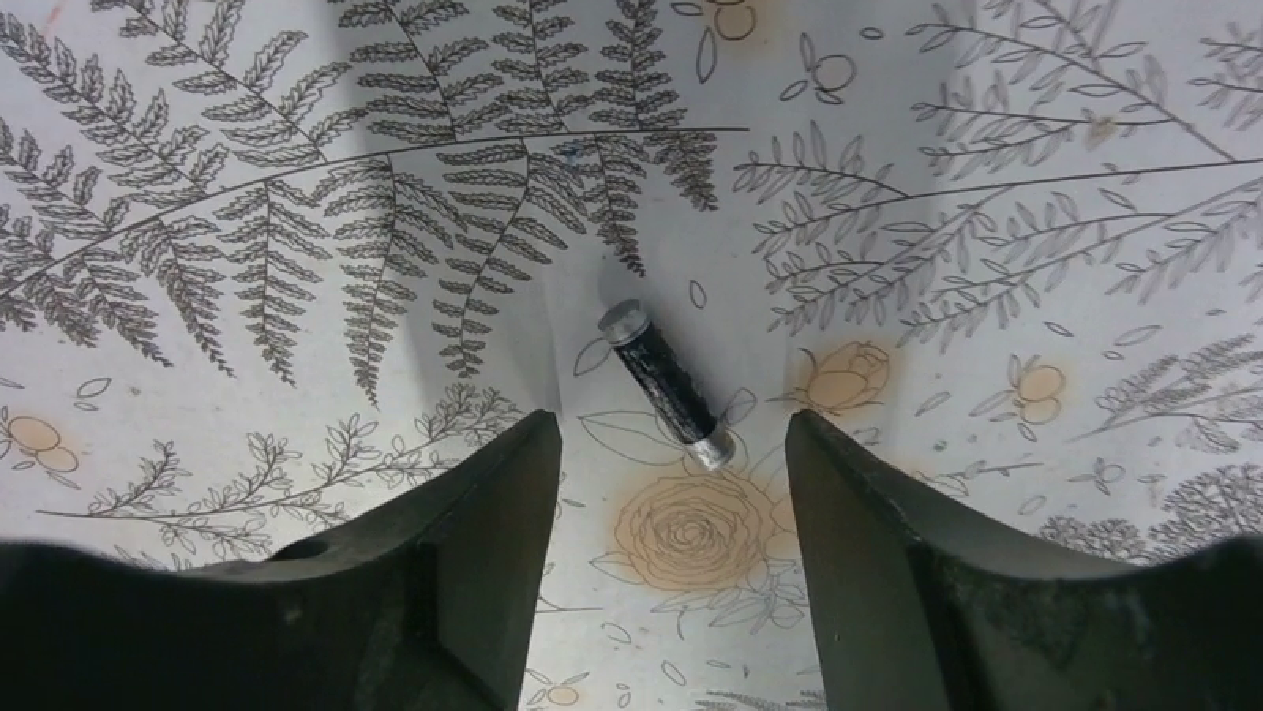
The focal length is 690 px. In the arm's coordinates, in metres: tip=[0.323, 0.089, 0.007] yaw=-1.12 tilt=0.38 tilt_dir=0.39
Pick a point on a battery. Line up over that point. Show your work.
Battery: at (638, 343)
Going straight down, the gripper lands at: (672, 423)
Error right in the image ≈ -0.007 m
Error up in the image ≈ 0.021 m
Image right, in the arm's axes = (cos(yaw), sin(yaw)) = (cos(-1.12), sin(-1.12)) = (0.436, -0.900)
Image up, in the arm's axes = (-sin(yaw), cos(yaw)) = (0.900, 0.436)
Move = error right × image right + error up × image up = -0.007 × (0.436, -0.900) + 0.021 × (0.900, 0.436) = (0.016, 0.015) m
Goal = tip + move = (0.323, 0.089) + (0.016, 0.015) = (0.339, 0.104) m
Distance to move = √(0.016² + 0.015²) = 0.022 m
Lined up before the move (within 0.02 m)? 0.022 ≥ 0.02, so no
